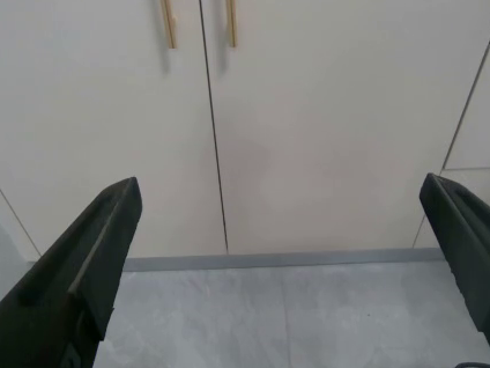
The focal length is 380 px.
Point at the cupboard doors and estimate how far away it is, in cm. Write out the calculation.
Position in the image: (326, 109)
Edges: (215, 123), (457, 123)
Span in pixels = 457 - 215 = 242 px
Actual span ≈ 41.5 cm
Distance from the camera = focal length × actual span / span in pixels = 380 × 41.5 / 242 = 65.2 cm
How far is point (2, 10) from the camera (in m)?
0.488
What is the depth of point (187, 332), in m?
0.845
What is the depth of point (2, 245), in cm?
74.0
